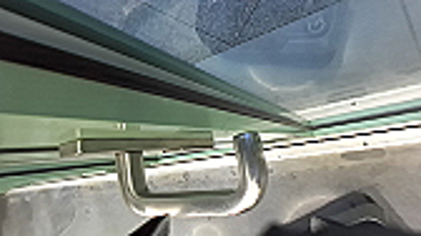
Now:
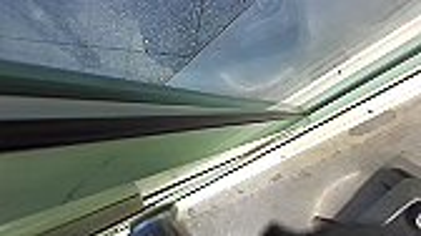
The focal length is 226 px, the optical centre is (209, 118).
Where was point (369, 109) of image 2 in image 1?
[365, 142]
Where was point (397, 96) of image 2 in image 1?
[392, 139]
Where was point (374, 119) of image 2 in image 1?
[366, 151]
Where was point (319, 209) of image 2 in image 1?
[293, 207]
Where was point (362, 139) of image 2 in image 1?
[349, 163]
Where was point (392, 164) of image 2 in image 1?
[364, 190]
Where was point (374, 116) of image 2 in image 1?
[366, 149]
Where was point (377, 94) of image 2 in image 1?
[377, 132]
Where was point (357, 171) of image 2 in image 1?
[335, 187]
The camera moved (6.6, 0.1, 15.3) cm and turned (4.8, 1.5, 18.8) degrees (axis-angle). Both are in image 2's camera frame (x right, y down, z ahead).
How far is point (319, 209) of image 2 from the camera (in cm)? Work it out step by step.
In image 1: (293, 207)
Lens distortion: small
With the camera's turn undone = (293, 207) rotated by (-4.8, -1.5, -18.8) degrees = (317, 196)
Shift in y = 196 - 209 = -13 px
Pixels from centre = 196 - 118 = 78 px
Depth = (focal length · move down - pixels from centre · move ahead) / shift = (226 · 0.1 - 78 · 15.3) / (-13) = (22.6 - 1193.4) / (-13) = -1170.8 / (-13) = 90.1 cm
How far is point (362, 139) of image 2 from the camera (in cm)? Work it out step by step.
In image 1: (349, 163)
Lens distortion: small
With the camera's turn undone = (349, 163) rotated by (-4.8, -1.5, -18.8) degrees = (353, 135)
Shift in x = 353 - 362 = -9 px, too small to triangulate
Depth by eye ≈ 80.7 cm
